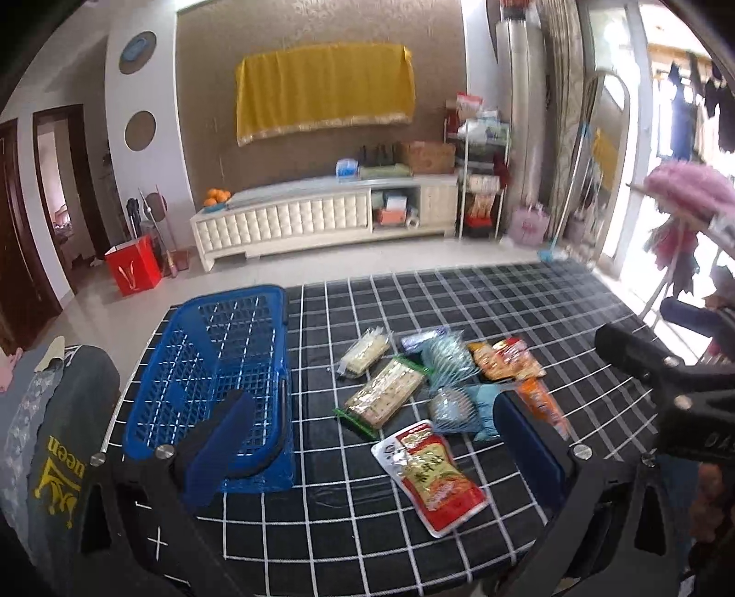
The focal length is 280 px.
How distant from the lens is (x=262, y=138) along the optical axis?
1.543 meters

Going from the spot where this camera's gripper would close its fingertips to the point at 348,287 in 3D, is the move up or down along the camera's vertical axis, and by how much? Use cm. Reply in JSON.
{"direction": "up", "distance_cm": 7.7}

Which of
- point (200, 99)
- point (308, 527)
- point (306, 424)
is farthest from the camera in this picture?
point (200, 99)

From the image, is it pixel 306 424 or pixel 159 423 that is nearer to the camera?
pixel 159 423

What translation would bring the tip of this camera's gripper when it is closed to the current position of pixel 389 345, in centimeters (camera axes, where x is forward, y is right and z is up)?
(32.7, 3.1, -2.6)

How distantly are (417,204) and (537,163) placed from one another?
0.956 m

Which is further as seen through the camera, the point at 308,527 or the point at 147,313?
the point at 147,313

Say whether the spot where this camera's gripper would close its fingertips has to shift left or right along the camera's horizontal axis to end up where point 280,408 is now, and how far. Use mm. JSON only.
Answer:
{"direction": "left", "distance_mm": 76}

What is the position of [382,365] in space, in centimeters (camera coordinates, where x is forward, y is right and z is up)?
(42.1, 1.8, -8.8)

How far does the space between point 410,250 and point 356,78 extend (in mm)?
1207

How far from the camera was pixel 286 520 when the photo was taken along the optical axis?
9.16 inches

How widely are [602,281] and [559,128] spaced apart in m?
1.584

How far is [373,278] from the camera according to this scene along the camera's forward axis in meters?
0.628

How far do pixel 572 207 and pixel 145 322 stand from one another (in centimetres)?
310.5

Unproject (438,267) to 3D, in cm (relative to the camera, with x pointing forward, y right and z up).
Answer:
(154.5, 37.7, 22.6)

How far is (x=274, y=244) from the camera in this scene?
165.3 centimetres

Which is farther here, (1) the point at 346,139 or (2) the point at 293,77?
(1) the point at 346,139

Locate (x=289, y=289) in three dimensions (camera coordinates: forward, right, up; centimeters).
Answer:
(60.6, -18.1, 4.0)

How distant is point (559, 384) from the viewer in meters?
0.359

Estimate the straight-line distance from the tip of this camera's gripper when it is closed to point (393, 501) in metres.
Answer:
0.216

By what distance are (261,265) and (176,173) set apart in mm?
1003

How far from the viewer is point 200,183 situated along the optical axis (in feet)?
5.309

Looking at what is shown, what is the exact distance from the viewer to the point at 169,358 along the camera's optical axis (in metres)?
0.292

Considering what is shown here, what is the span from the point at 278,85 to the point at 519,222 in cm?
183.1

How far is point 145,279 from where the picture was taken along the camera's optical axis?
1.483 meters

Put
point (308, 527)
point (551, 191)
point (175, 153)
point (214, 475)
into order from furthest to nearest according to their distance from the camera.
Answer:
point (551, 191) > point (175, 153) > point (308, 527) > point (214, 475)

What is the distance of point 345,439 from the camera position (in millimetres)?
323
